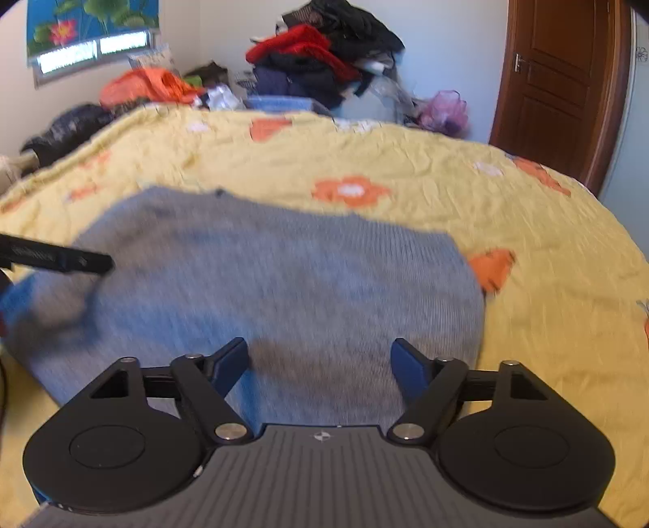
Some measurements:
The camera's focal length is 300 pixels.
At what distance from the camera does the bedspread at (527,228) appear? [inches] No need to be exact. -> 13 inches
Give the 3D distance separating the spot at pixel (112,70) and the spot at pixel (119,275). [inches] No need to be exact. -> 97 inches
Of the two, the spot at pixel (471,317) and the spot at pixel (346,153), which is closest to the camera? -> the spot at pixel (471,317)
